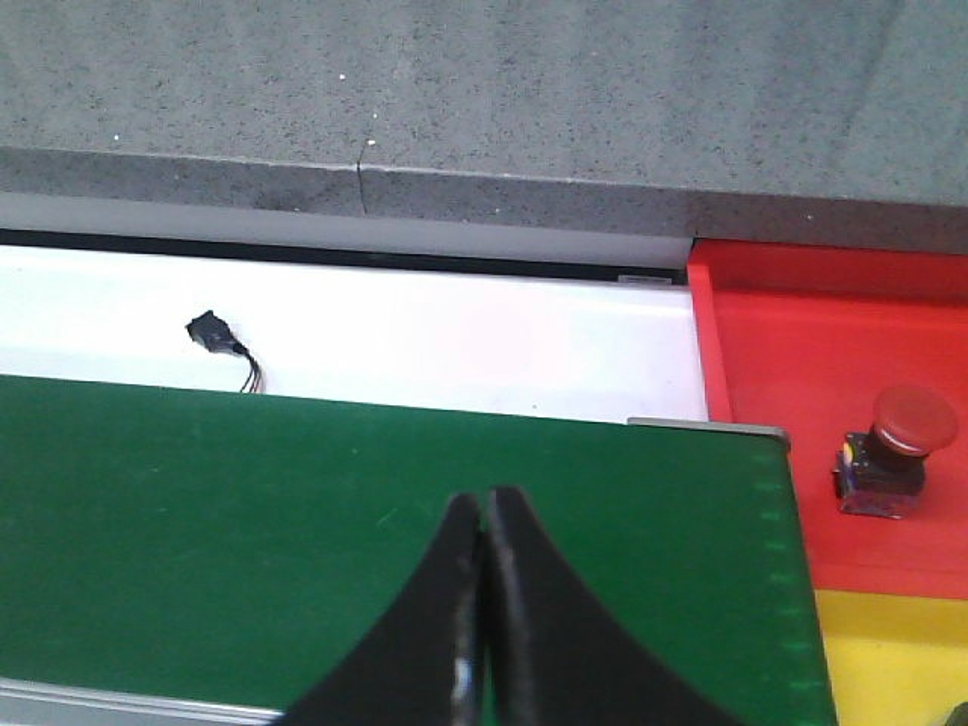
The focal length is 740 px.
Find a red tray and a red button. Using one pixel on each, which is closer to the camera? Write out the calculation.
Red tray: at (808, 328), depth ≈ 49.5 cm
Red button: at (915, 422), depth ≈ 35.8 cm
Compare the depths: 35.8 < 49.5
Closer: red button
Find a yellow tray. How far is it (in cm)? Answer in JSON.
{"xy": [896, 649], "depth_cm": 35.8}
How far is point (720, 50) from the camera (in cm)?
56.1
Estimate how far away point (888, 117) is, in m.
0.498
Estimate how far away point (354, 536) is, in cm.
33.3
